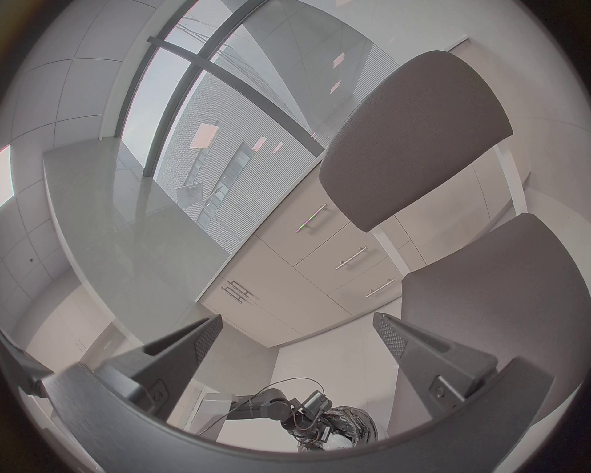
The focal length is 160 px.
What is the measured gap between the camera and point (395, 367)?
0.49 m

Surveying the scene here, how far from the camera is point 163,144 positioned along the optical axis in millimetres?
1044

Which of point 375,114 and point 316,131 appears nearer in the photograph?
point 375,114

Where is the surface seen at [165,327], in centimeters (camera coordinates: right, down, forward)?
(-79.4, 55.0, 72.2)

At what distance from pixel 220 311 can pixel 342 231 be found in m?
0.99

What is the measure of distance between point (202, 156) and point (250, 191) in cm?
48.1

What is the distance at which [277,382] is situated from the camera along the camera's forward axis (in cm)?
87.8

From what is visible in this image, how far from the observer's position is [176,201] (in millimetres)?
1294

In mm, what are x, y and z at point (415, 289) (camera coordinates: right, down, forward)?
(272, 120, 300)

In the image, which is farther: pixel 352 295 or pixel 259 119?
pixel 259 119

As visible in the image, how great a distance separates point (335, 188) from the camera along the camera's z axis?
12.57 inches

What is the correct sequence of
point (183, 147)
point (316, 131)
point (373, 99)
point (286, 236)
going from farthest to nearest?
point (183, 147)
point (316, 131)
point (286, 236)
point (373, 99)

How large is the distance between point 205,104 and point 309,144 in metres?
0.82

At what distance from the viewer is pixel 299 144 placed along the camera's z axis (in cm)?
85.5

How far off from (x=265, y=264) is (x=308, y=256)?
204mm

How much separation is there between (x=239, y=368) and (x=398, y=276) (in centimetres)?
114.4

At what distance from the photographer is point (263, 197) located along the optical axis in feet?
3.54

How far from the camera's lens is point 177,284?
0.95 meters

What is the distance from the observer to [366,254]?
603 millimetres

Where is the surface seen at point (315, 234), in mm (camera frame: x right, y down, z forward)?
(76, -10, 601)

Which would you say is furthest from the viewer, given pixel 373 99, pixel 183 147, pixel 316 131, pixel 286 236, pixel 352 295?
pixel 183 147

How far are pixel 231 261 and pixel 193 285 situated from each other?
1.895ft

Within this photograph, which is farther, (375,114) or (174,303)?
(174,303)
